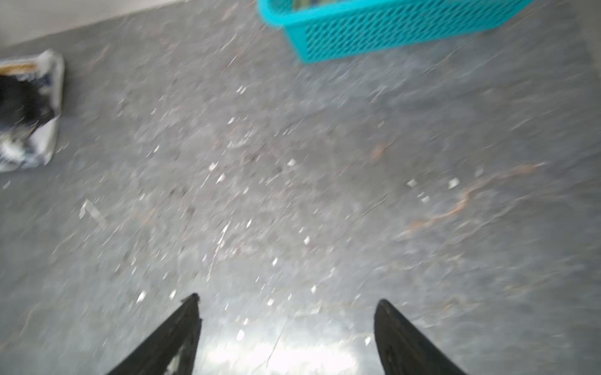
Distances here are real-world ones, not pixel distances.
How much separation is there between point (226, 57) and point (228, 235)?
0.282m

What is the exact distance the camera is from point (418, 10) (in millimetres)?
251

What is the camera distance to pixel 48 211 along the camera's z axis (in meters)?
0.347

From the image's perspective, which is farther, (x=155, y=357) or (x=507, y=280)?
(x=507, y=280)

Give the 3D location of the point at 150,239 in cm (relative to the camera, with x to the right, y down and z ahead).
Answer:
(-22.9, 7.4, 31.1)

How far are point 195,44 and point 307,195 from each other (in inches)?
13.12

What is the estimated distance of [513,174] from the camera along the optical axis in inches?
10.49

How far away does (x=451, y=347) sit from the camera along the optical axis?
0.240m

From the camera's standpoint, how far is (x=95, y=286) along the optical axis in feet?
1.010

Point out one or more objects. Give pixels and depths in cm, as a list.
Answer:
- teal basket (391, 30): 27.8 cm

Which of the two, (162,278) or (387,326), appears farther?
(162,278)

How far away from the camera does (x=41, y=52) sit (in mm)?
432

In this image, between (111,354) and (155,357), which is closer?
(155,357)

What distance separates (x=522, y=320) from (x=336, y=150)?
10.44 inches

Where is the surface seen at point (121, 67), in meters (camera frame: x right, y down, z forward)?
(-0.344, -0.216, 0.388)

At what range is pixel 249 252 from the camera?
288mm

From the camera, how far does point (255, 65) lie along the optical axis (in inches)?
13.64

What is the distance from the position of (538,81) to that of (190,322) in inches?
17.10
